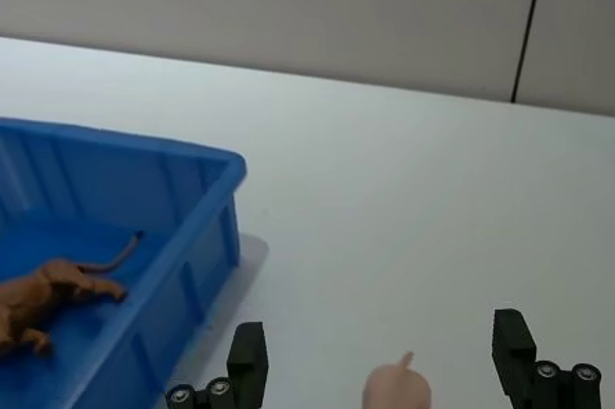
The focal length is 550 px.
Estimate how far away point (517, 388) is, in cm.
15.5
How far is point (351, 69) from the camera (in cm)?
55.1
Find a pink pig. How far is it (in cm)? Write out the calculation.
Pixel: (391, 404)
Edges: (362, 399), (431, 399)
Apparent size = 431 - 362 = 69 px
Real size ≈ 2.9 cm
Distance = focal length · real size / apparent size = 550 · 2.9 / 69 = 23.1 cm
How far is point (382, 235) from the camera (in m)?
0.374
